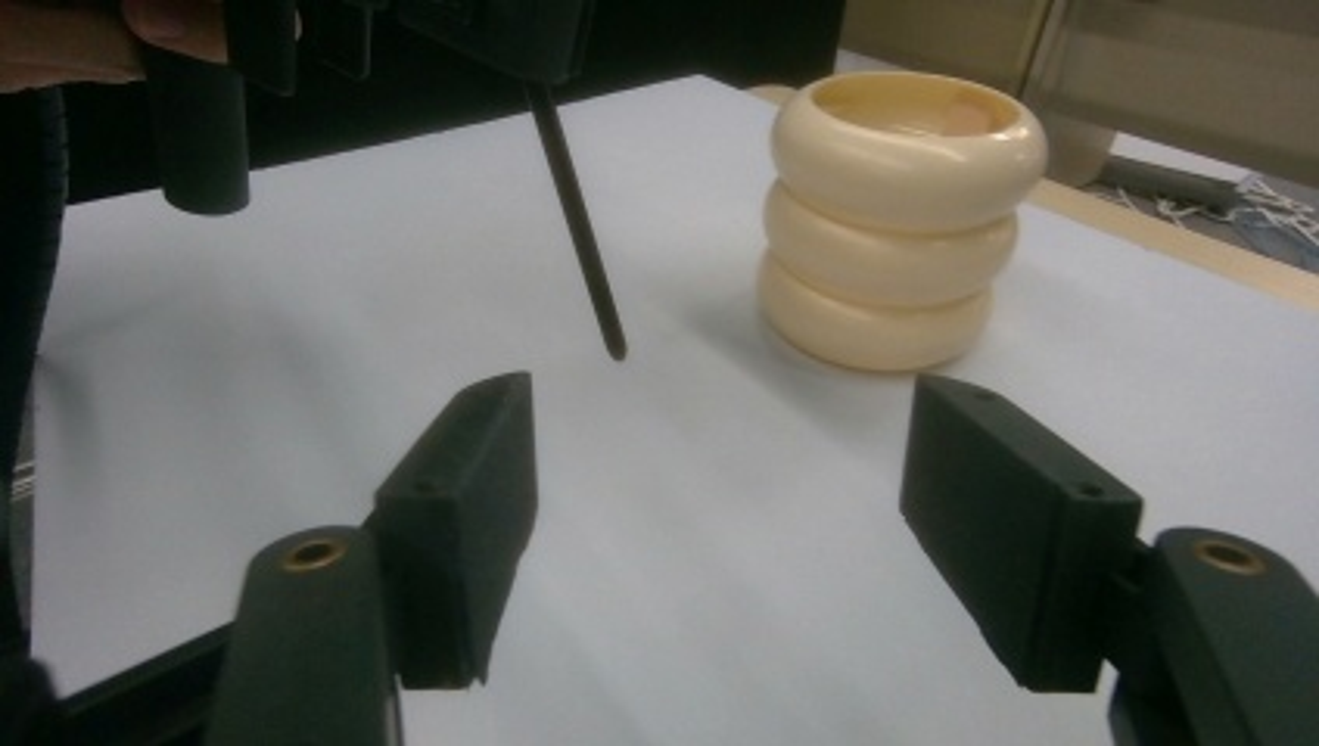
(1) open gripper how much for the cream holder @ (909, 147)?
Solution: Roughly 9.5 centimeters
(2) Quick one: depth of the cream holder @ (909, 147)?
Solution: Roughly 22.9 centimeters
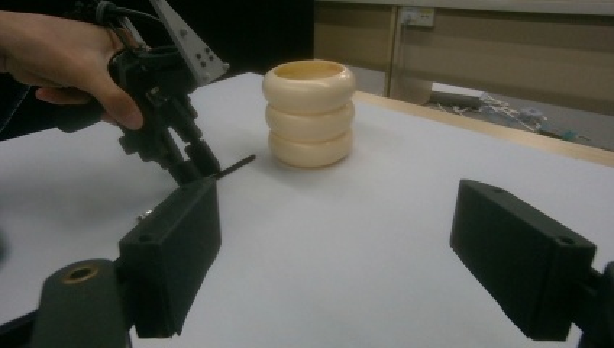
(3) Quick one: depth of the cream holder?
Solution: Roughly 30.9 centimeters
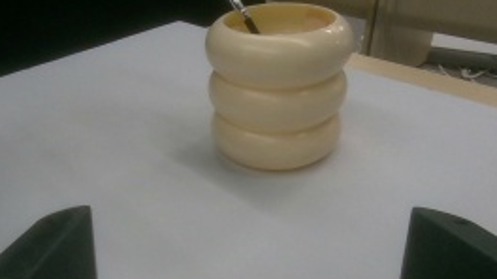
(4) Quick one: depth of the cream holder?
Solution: Roughly 26.0 centimeters
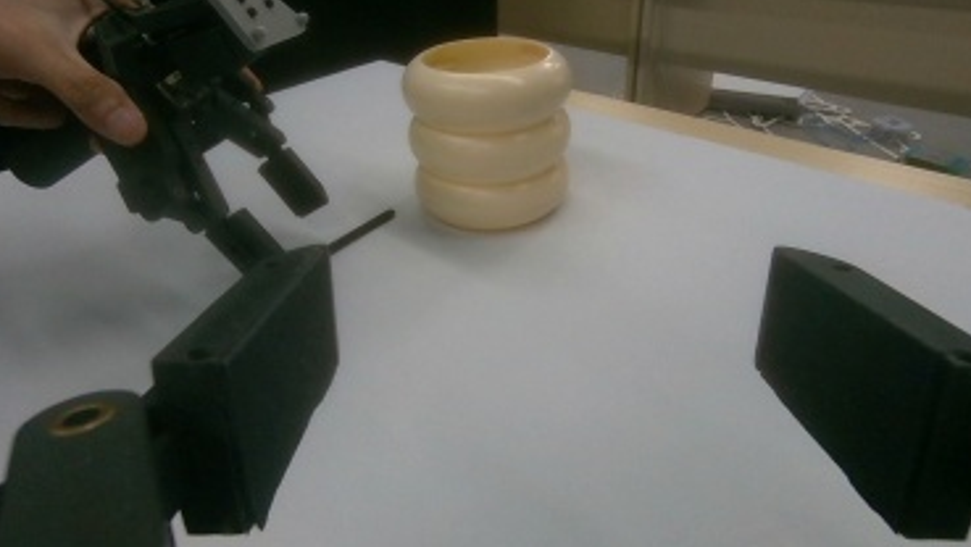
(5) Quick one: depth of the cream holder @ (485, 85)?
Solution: Roughly 31.0 centimeters
